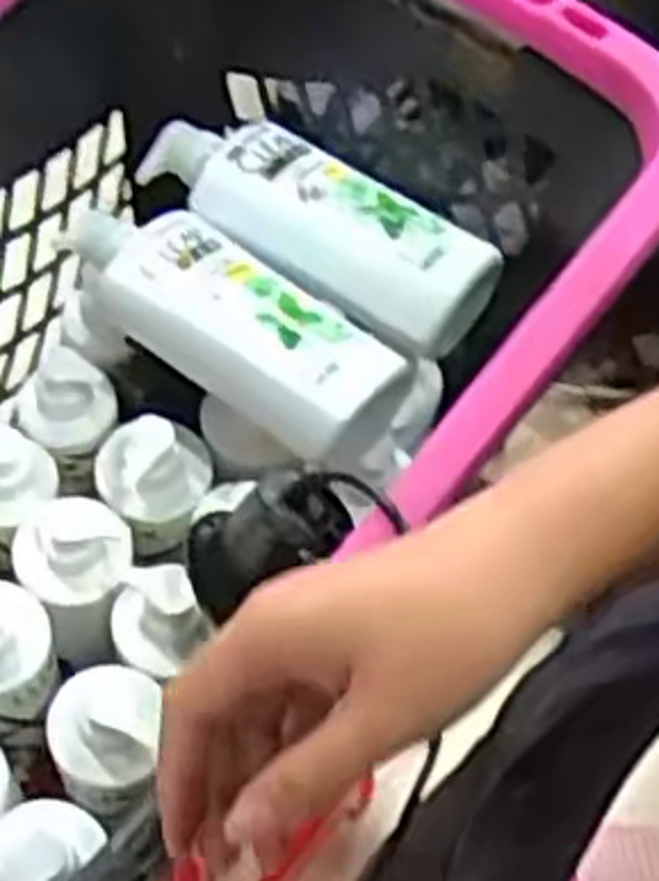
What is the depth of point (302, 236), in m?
0.79
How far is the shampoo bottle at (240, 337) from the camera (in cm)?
78.9
